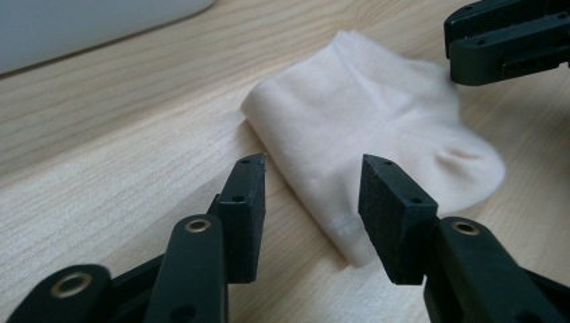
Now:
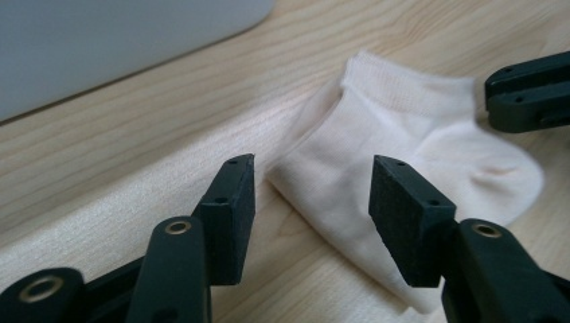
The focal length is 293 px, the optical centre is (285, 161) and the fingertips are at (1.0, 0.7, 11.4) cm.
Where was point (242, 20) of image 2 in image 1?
[190, 6]
